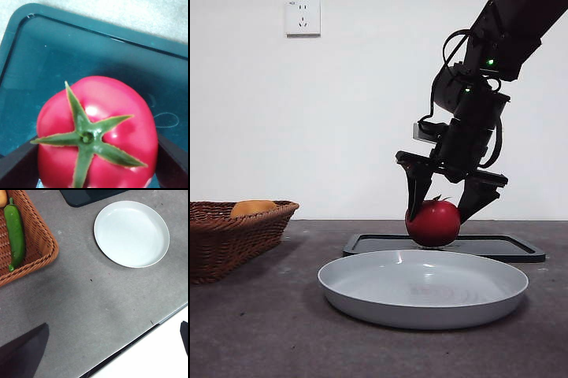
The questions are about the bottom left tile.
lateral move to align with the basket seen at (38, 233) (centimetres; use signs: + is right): -15.2
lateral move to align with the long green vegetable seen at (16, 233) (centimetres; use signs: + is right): -19.7
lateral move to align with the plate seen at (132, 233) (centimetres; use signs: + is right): 4.1
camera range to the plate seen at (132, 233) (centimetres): 44.4
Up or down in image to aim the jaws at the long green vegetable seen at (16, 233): up
